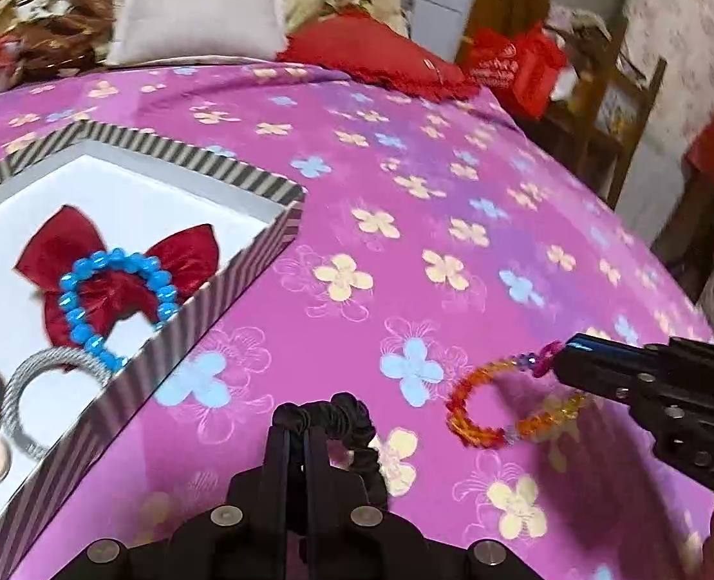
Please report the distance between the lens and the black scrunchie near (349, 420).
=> Its depth is about 14.0 cm.
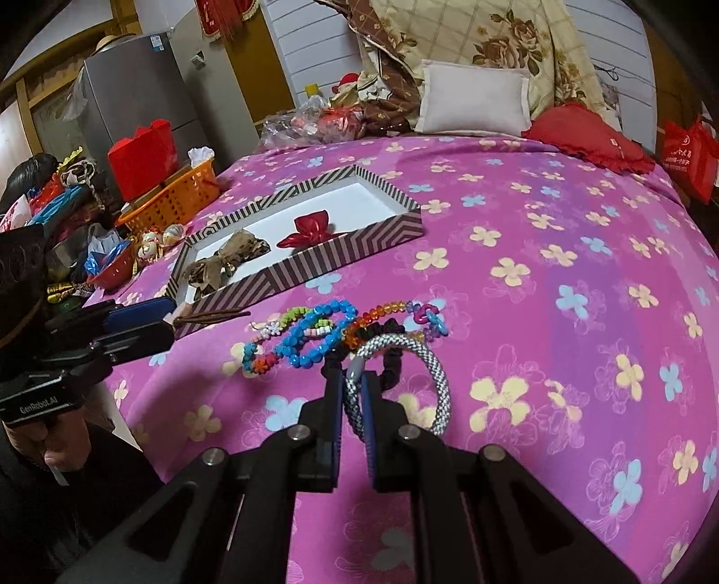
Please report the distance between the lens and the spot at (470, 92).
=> Its depth is about 66.7 cm.
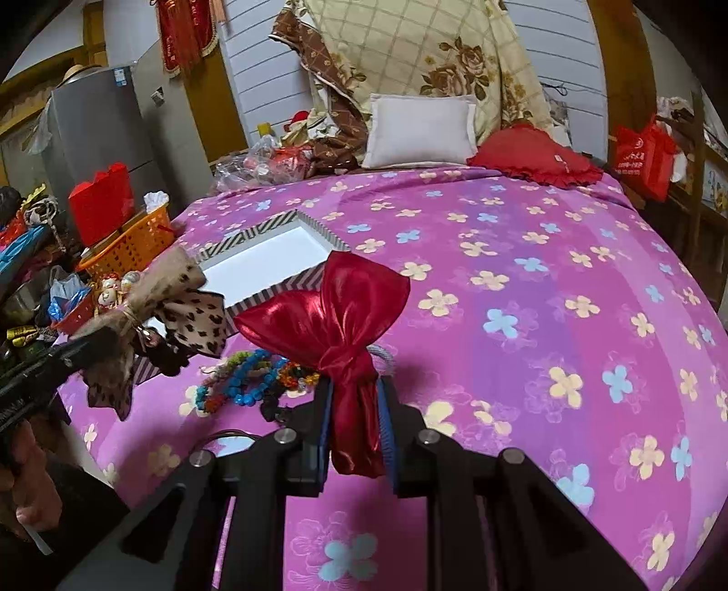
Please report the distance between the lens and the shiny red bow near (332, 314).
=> Its depth is about 12.7 cm.
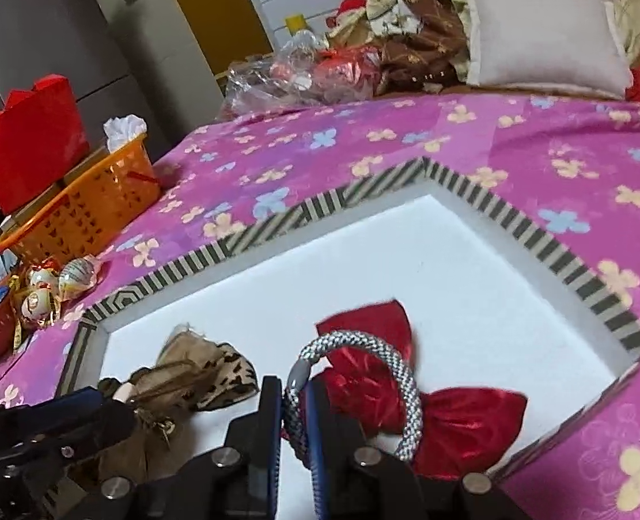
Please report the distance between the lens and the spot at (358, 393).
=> Its depth is about 14.6 cm.
